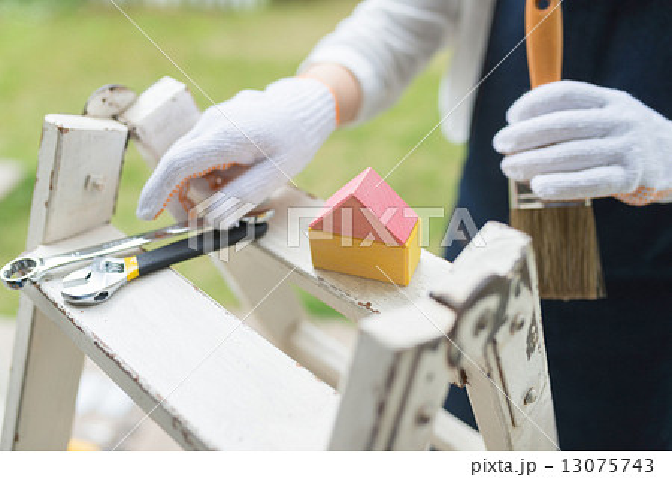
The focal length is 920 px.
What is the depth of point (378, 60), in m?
0.806
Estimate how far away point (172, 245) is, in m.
0.606
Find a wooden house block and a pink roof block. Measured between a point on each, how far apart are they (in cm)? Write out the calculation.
Wooden house block: at (366, 232), depth: about 56.1 cm
Pink roof block: at (368, 211), depth: about 54.8 cm
Offset in the image plane: about 1.2 cm
Depth offset = 56.1 - 54.8 = 1.3 cm
Total distance = sqrt(offset in the image plane^2 + depth offset^2) = sqrt(1.2^2 + 1.3^2) = 1.8 cm
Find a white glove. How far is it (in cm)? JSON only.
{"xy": [247, 144], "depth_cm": 63.1}
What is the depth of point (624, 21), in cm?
70.7
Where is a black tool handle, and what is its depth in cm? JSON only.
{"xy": [196, 247], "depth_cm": 60.6}
